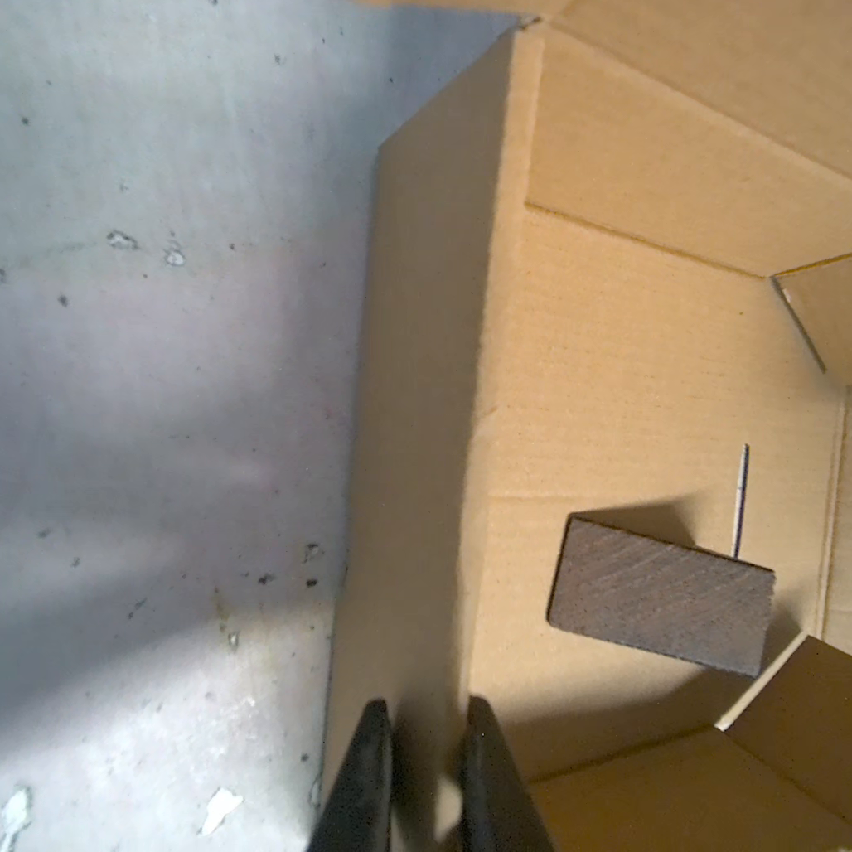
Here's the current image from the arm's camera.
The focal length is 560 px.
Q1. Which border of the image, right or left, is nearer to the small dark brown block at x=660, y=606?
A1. right

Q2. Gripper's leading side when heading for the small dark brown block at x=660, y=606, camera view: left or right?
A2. right

